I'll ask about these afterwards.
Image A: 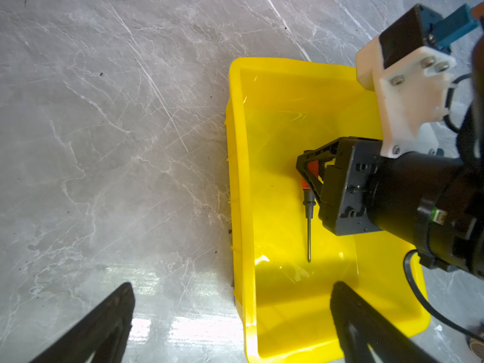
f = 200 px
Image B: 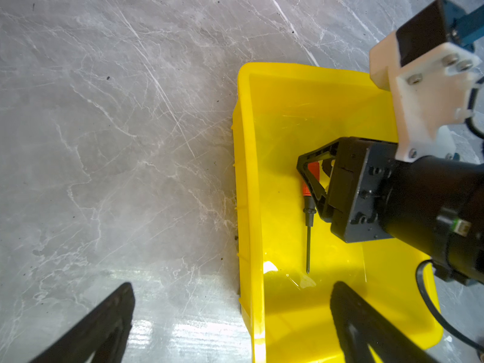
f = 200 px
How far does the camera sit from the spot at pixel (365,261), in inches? Depth: 10.3 in.
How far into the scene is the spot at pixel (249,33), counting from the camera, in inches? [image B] Somewhere near 11.0 in.
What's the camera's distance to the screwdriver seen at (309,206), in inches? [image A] Around 9.8 in.
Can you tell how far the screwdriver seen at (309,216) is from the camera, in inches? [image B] About 9.6 in.
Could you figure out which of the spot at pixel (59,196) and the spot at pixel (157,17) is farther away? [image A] The spot at pixel (157,17) is farther.
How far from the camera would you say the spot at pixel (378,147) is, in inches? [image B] Close to 5.4 in.
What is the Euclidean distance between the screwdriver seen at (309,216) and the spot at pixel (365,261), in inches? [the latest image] roughly 3.8 in
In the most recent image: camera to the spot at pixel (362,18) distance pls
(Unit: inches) Roughly 13.3 in from the viewpoint.
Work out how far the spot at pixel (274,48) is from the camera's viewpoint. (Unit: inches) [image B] The spot at pixel (274,48) sits about 11.2 in away.
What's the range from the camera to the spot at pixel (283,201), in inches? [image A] I'd estimate 10.0 in.
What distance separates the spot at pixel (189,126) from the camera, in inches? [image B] It's roughly 9.4 in from the lens.
